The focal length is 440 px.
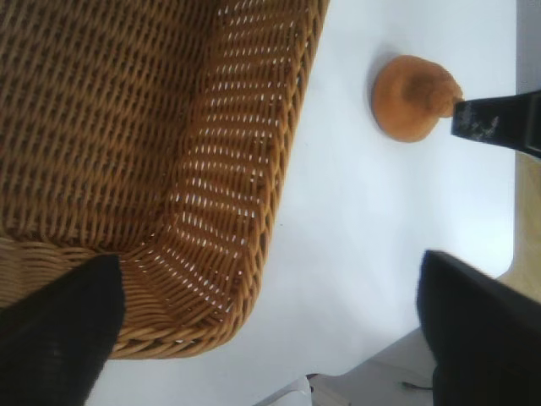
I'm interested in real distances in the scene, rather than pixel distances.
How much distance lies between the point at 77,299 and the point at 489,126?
0.827 feet

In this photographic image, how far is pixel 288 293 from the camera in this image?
0.397 meters

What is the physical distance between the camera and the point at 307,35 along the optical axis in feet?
0.841

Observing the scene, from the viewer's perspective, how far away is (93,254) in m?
0.267

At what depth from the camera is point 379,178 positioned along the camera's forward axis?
458mm

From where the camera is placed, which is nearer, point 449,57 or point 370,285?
point 370,285

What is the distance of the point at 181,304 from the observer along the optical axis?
24.4 cm

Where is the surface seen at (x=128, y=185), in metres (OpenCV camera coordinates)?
(-0.094, -0.004, 0.278)

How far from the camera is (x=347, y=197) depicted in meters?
0.432

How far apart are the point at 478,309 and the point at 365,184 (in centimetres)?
35.7

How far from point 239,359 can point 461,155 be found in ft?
1.223

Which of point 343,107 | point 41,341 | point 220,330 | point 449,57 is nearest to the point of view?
point 41,341

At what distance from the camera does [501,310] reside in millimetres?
86

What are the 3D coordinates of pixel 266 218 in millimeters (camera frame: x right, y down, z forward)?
(-5, 16, 250)

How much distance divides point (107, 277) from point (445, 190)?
0.494 metres

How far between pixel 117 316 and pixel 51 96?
174mm

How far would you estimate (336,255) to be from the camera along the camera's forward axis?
431 mm

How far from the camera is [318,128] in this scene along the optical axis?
0.397m

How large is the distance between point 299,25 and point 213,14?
0.078m

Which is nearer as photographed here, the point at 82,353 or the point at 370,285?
the point at 82,353

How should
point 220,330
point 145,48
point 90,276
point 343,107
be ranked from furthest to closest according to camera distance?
point 343,107 > point 145,48 > point 220,330 > point 90,276

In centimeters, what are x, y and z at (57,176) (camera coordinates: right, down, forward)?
(-12.5, -0.9, 25.1)

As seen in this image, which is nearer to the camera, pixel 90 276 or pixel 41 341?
pixel 41 341
